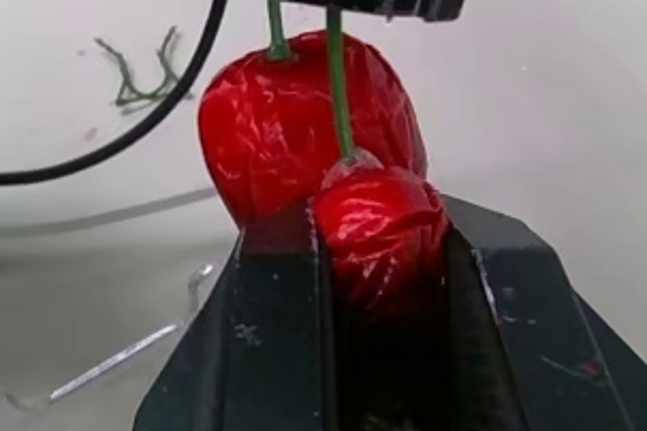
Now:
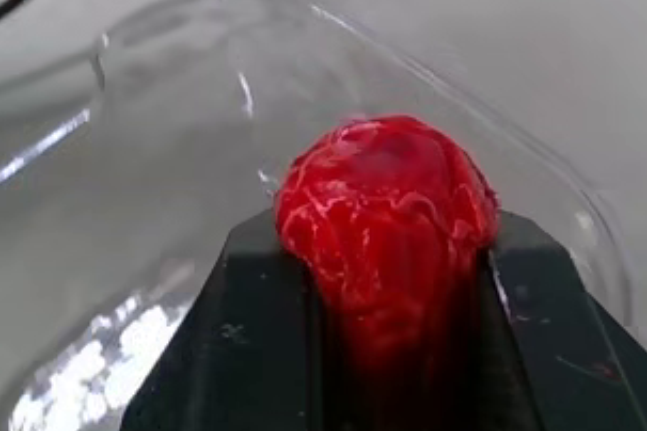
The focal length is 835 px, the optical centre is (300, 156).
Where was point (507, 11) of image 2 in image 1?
[574, 251]
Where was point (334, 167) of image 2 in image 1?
on the gripper
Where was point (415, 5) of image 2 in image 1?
hidden
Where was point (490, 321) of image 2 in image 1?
on the gripper
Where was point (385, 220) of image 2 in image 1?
moved
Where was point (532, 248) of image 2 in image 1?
on the gripper
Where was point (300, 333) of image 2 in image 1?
on the gripper
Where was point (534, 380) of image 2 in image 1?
on the gripper
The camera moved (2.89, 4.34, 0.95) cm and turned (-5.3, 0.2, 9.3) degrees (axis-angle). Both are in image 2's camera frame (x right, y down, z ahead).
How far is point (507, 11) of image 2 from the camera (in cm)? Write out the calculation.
In image 1: (574, 251)
Lens distortion: small
Corrected for the turn = (574, 251) rotated by (5.3, -0.2, -9.3) degrees = (575, 129)
Shift in y = 129 − 11 = 118 px
Pixels from centre = 129 − 156 = -27 px
Depth = (focal length × move down − pixels from centre × move ahead) ÷ shift = (835 × 4.34 − (-27) × 0.95) ÷ 118 = (3623.9 − (-25.65)) ÷ 118 = 3649.55 ÷ 118 = 30.9 cm
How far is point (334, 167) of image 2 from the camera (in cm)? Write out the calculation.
In image 1: it moves with the camera, so can't triangulate
Estimated depth ≈ 7.7 cm
